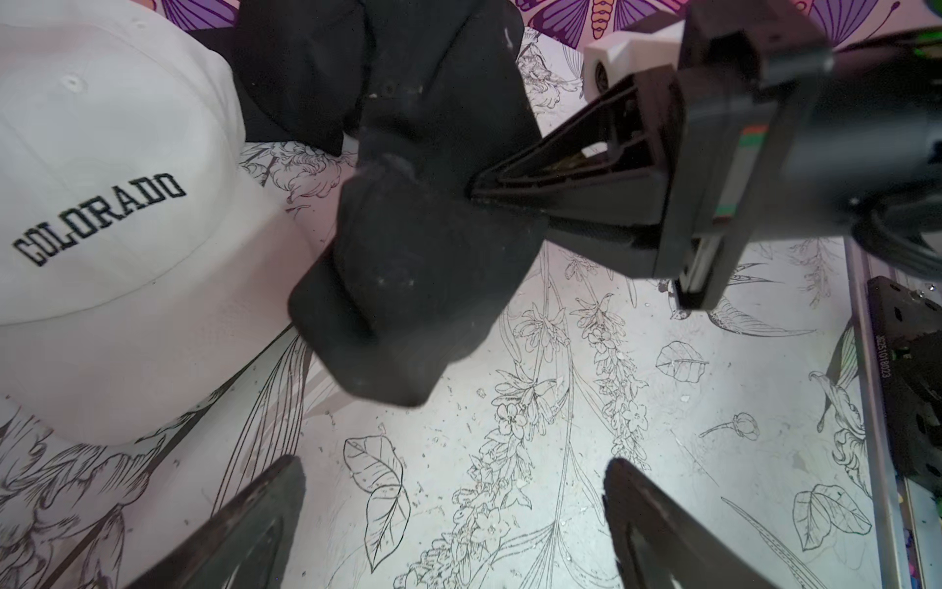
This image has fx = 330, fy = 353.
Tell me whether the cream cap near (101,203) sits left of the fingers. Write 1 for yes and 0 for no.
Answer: 1
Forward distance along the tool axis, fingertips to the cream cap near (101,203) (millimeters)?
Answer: 112 millimeters along the approach axis.
